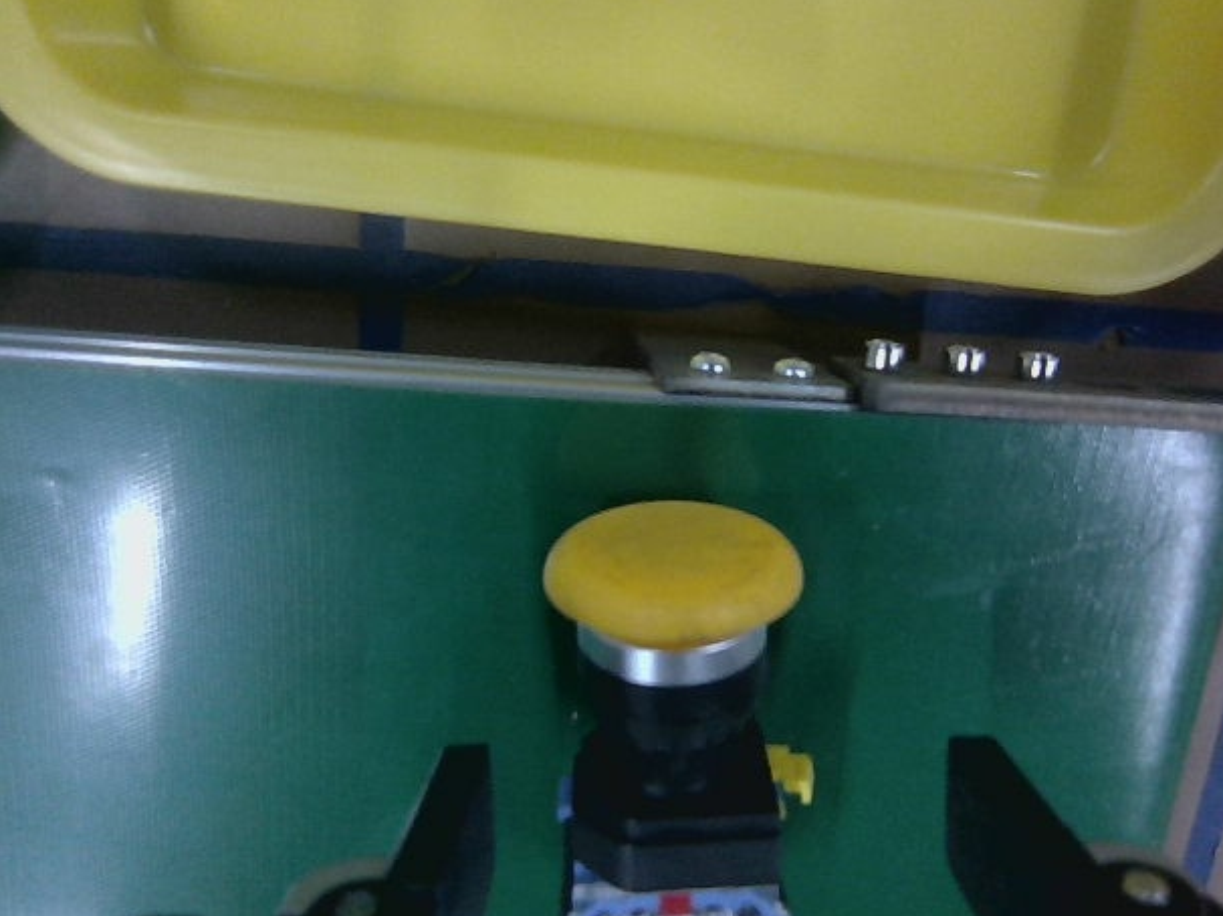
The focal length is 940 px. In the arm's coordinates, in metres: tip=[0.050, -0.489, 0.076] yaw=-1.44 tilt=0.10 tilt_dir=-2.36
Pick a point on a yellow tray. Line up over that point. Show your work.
Yellow tray: pixel (1056, 122)
Spot straight below the gripper: (714, 777)
Error right in the picture: about 0.090 m
Error up in the picture: about 0.115 m
Picture right, in the arm's axes = (cos(yaw), sin(yaw)) = (cos(-1.44), sin(-1.44)) = (0.130, -0.991)
Picture up, in the arm's axes = (-sin(yaw), cos(yaw)) = (0.991, 0.130)
Move = error right * picture right + error up * picture up = 0.090 * (0.130, -0.991) + 0.115 * (0.991, 0.130) = (0.126, -0.074) m
Target = tip + move = (0.050, -0.489) + (0.126, -0.074) = (0.176, -0.563) m
Distance to move = sqrt(0.126^2 + (-0.074)^2) = 0.146 m
Lined up before moving (within 0.02 m)? 0.146 >= 0.02, so no
